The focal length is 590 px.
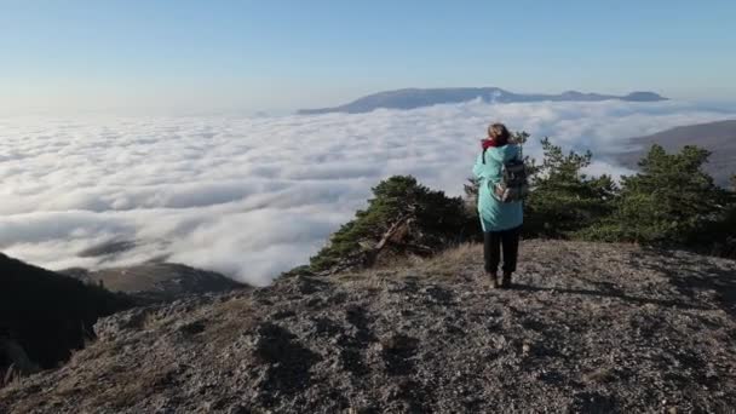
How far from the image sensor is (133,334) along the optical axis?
8.62 m

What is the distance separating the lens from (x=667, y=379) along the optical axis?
6.13 metres

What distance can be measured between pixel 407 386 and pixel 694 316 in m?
4.50

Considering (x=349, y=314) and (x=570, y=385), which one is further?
(x=349, y=314)

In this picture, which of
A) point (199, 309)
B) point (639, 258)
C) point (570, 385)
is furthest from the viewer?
point (639, 258)

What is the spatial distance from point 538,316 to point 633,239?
25.7 ft

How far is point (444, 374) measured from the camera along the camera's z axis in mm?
6359

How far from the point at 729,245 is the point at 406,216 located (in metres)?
8.72

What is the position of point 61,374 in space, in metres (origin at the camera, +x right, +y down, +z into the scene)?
(-3.89, 2.13, 7.53)

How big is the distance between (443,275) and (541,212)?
993 cm

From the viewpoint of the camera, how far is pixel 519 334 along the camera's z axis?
24.0 feet

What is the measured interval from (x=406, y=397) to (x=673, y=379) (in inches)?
110

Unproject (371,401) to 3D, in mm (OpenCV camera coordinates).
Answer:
(30, 1923, 5875)

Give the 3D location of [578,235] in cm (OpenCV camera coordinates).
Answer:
(575, 78, 1623)

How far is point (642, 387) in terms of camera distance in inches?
234

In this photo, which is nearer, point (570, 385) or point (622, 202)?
point (570, 385)

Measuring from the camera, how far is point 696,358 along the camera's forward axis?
670 cm

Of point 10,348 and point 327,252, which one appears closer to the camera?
point 327,252

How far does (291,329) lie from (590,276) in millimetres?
5207

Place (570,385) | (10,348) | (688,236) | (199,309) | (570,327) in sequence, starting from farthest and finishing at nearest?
1. (10,348)
2. (688,236)
3. (199,309)
4. (570,327)
5. (570,385)

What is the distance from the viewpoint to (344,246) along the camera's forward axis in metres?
18.8

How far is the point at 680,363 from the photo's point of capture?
258 inches

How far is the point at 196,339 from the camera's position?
25.7ft
